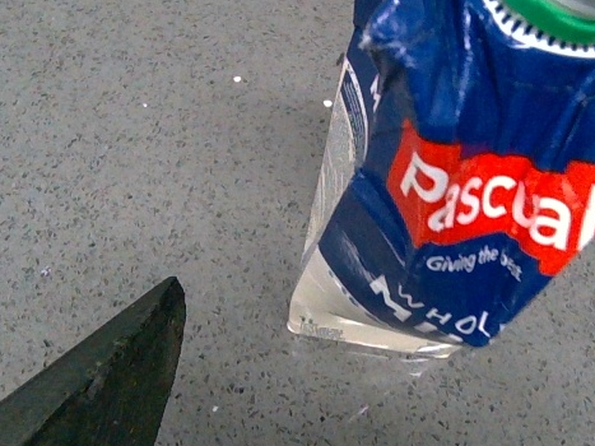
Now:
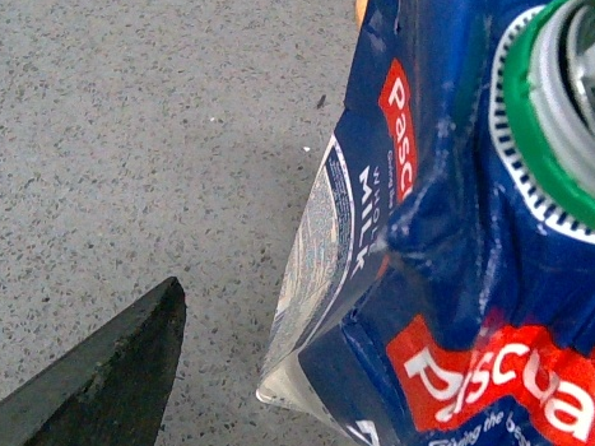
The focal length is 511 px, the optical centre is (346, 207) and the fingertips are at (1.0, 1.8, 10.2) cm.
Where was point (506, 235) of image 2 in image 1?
[479, 50]
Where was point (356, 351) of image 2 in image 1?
[364, 203]
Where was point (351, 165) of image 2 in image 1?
[362, 80]
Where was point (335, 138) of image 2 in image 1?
[346, 62]
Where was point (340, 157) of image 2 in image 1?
[353, 77]
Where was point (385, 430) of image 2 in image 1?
[392, 273]
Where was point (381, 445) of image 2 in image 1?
[391, 296]
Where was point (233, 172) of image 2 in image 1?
[259, 127]
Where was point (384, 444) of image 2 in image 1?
[393, 292]
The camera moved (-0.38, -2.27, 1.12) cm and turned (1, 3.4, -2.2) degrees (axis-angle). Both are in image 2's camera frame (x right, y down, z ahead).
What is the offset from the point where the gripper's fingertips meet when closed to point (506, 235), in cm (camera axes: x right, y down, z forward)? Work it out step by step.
Same point in image 1: (479, 50)
Lens distortion: small
Corrected for the turn = (479, 50) rotated by (-1, -3.4, 2.2) degrees = (452, 66)
Shift in y = 66 - 235 = -169 px
Pixels from centre = 66 - 207 = -141 px
Depth = (focal length * move down - pixels from centre * move ahead) / shift = (511 * (-2.27) - (-141) * 1.12) / (-169) = (-1159.97 - (-157.92)) / (-169) = -1002.05 / (-169) = 5.9 cm
Right of the camera = (x - centre x) * depth / focal length = (506 - 346) * 5.9 / 511 = 1.8 cm
Down from the camera = (y - centre y) * depth / focal length = (235 - 207) * 5.9 / 511 = 0.3 cm
Offset = (right, down, depth) - fingertips = (1.8, 0.3, 5.9) - (1.0, 1.8, 10.2) = (0.8, -1.5, -4.3) cm
Between the fingers? no
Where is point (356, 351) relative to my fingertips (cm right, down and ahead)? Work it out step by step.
Same point in image 1: (364, 203)
Lens distortion: small
Corrected for the turn = (364, 203) rotated by (-1, -3.4, 2.2) degrees = (334, 212)
Shift in y = 212 - 351 = -139 px
Pixels from centre = 212 - 207 = 5 px
Depth = (focal length * move down - pixels from centre * move ahead) / shift = (511 * (-2.27) - 5 * 1.12) / (-139) = (-1159.97 - 5.6) / (-139) = -1165.57 / (-139) = 8.4 cm
Right of the camera = (x - centre x) * depth / focal length = (356 - 346) * 8.4 / 511 = 0.2 cm
Down from the camera = (y - centre y) * depth / focal length = (351 - 207) * 8.4 / 511 = 2.4 cm
Offset = (right, down, depth) - fingertips = (0.2, 2.4, 8.4) - (1.0, 1.8, 10.2) = (-0.8, 0.6, -1.8) cm
Between the fingers? yes
